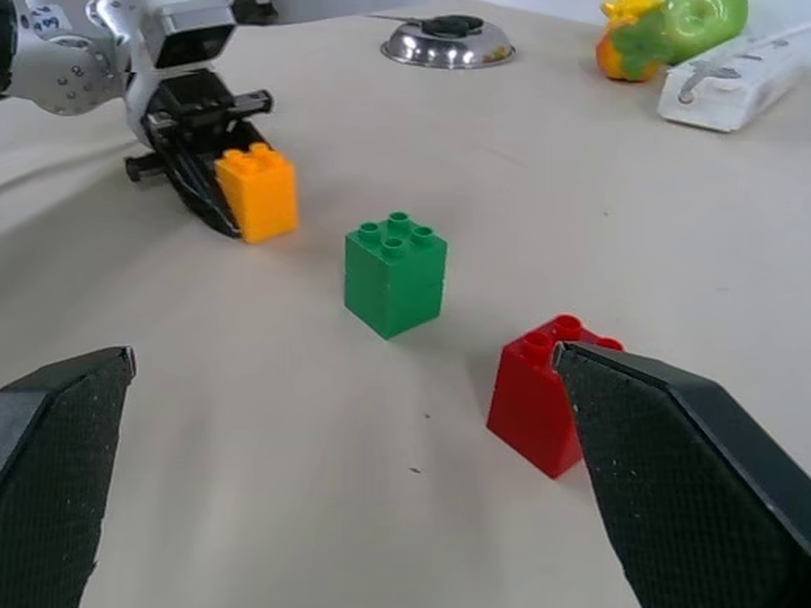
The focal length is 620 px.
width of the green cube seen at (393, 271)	4.4 centimeters
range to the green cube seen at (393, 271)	25.2 centimeters
